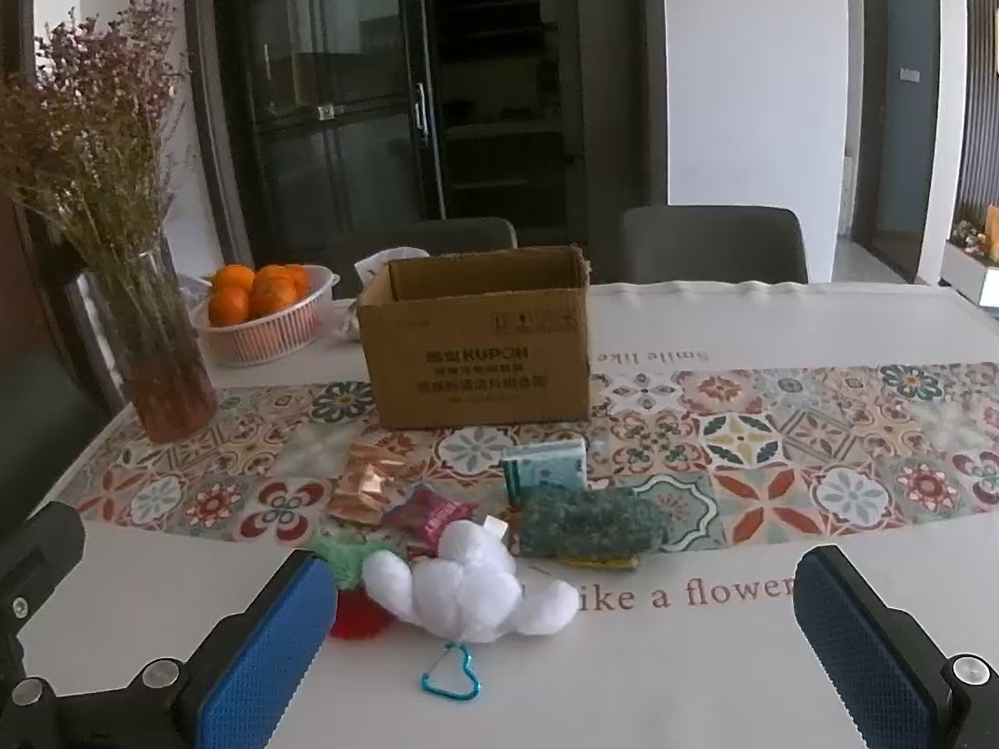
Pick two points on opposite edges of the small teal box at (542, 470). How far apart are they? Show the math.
Actual size ≈ 7.1 cm
Edges: (505, 479), (585, 462)
Size in pixels = √((585 − 505)² + (479 − 462)²) = 82 px
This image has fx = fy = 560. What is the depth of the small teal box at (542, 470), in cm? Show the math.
Distance = focal length × actual size / size in pixels = 560 × 7.1 / 82 = 48.5 cm
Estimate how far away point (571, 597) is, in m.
0.383
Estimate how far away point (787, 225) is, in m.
0.984
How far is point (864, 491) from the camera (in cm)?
48.3
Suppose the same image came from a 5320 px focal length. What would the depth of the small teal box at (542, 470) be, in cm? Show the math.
Distance = focal length × actual size / size in pixels = 5320 × 7.1 / 82 = 460.6 cm
